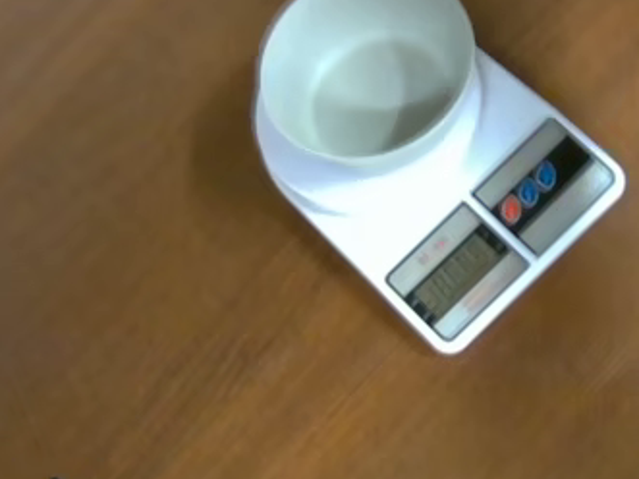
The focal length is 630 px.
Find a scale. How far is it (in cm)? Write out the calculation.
Position in the image: (452, 225)
Endpoints: (337, 247), (512, 76)
Apparent size = √((512 - 337)² + (247 - 76)²) = 245 px
Real size ≈ 15.2 cm
Depth = focal length · real size / apparent size = 630 · 15.2 / 245 = 39.1 cm
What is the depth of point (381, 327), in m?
0.394
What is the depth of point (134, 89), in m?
0.473
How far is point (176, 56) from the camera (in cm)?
47.2
